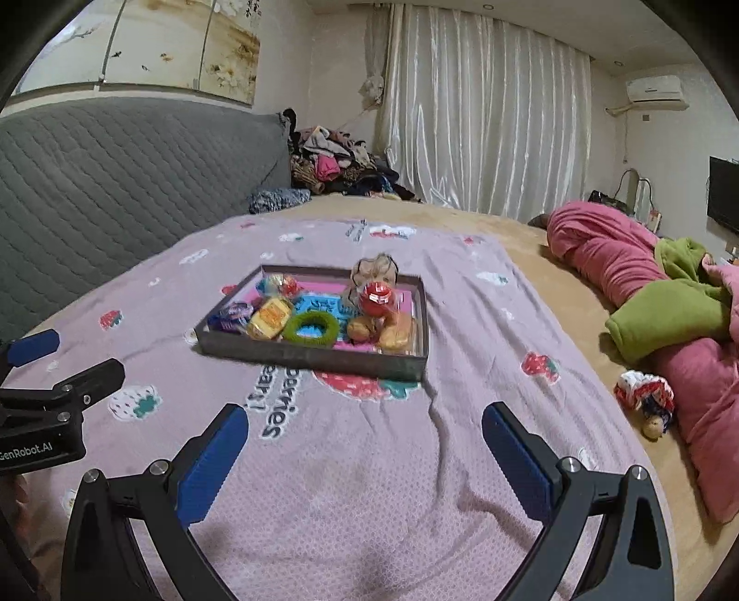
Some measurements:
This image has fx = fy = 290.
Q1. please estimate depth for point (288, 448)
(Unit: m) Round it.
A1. 0.2 meters

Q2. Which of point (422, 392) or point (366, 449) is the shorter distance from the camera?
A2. point (366, 449)

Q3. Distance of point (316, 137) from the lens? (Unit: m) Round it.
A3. 1.8 meters

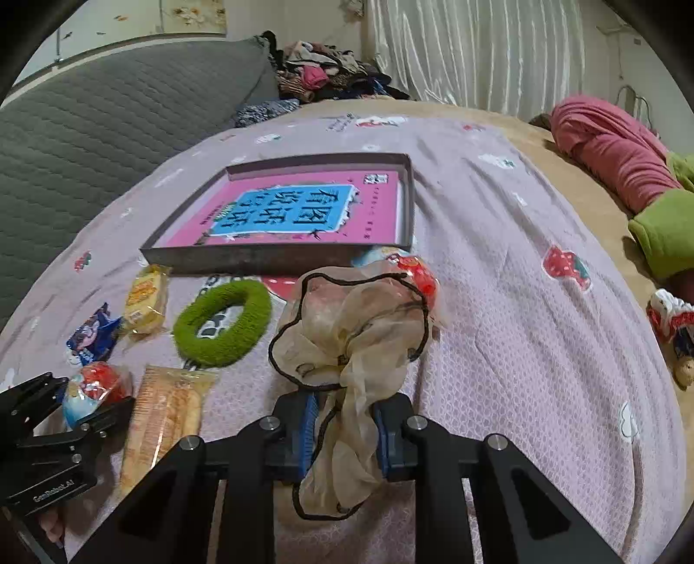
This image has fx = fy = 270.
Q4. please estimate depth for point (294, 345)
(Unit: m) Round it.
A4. 0.1 meters

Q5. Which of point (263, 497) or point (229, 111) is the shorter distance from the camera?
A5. point (263, 497)

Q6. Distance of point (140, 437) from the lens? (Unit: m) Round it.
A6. 0.1 meters

